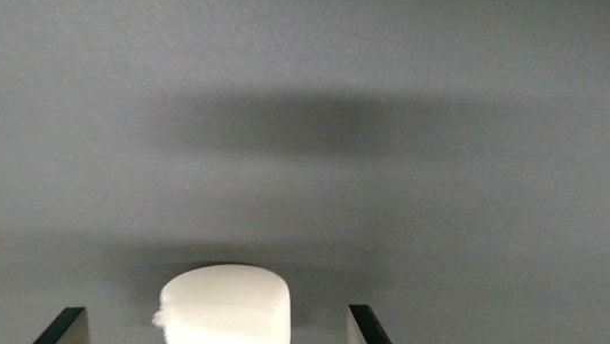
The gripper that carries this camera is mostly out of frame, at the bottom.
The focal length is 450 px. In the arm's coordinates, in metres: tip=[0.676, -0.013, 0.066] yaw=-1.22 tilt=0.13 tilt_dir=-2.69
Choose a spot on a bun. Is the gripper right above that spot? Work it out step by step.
Bun: at (227, 313)
Going straight down, the gripper lands at: (226, 251)
Offset right in the picture ≈ 0.002 m
Offset up in the picture ≈ -0.015 m
Picture right, in the arm's axes = (cos(yaw), sin(yaw)) = (cos(-1.22), sin(-1.22)) = (0.344, -0.939)
Picture up, in the arm's axes = (-sin(yaw), cos(yaw)) = (0.939, 0.344)
Move = offset right · picture right + offset up · picture up = 0.002 · (0.344, -0.939) + (-0.015) · (0.939, 0.344) = (-0.013, -0.007) m
Target = tip + move = (0.676, -0.013) + (-0.013, -0.007) = (0.663, -0.020) m
Length of the move = √((-0.013)² + (-0.007)²) = 0.015 m
Lined up (within 0.02 m)? 0.015 < 0.02, so yes
